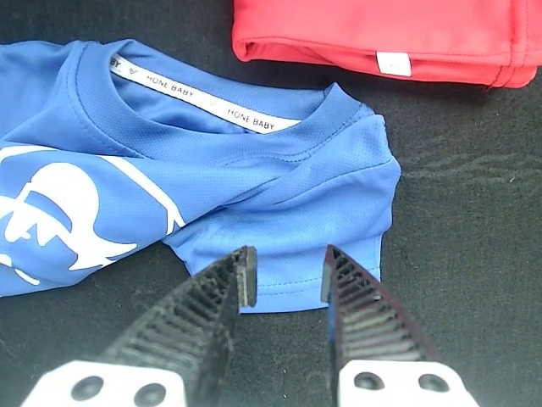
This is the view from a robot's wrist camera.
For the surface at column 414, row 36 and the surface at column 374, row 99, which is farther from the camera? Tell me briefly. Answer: The surface at column 374, row 99.
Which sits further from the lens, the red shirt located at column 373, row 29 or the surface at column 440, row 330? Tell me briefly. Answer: Looks like the surface at column 440, row 330.
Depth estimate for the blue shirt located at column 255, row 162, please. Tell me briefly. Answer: 19.2 cm from the camera.
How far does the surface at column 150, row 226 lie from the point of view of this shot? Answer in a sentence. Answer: I'd estimate 18.7 cm.
